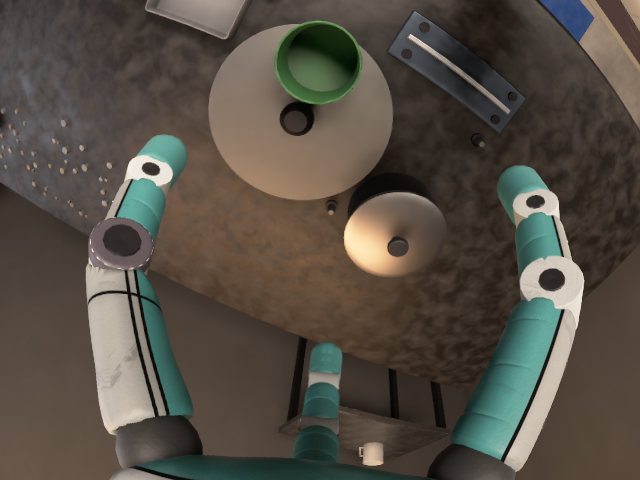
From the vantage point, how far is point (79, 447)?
3.091 ft

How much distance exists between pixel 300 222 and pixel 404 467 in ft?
6.02

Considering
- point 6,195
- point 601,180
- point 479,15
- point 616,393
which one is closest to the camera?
point 479,15

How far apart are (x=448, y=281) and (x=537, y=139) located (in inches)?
15.42

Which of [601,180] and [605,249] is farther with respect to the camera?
[605,249]

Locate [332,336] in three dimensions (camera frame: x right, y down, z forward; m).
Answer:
(0.036, 0.274, 0.903)

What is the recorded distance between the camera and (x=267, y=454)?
139.0cm

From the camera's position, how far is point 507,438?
40mm

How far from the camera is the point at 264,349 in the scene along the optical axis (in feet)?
6.12

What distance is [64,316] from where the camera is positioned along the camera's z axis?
4.312ft

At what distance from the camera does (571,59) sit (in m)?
0.42

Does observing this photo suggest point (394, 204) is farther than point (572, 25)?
No

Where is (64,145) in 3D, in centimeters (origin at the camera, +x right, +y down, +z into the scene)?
(-61.5, -22.8, 59.8)

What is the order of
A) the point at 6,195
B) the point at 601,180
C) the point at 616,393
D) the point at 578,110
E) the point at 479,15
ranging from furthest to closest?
the point at 6,195 > the point at 616,393 > the point at 601,180 > the point at 578,110 > the point at 479,15

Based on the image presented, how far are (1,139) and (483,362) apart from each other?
5.430ft

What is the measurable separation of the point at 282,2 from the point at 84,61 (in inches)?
16.91

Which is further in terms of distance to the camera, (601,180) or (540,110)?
(601,180)

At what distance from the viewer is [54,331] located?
1228mm

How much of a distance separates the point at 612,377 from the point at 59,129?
2.72 metres

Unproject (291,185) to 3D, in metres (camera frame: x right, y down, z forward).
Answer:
(-0.051, -0.098, 0.581)

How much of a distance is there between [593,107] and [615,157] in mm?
148

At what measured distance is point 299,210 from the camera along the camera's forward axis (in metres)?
0.67

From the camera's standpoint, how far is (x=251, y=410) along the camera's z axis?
1537 millimetres
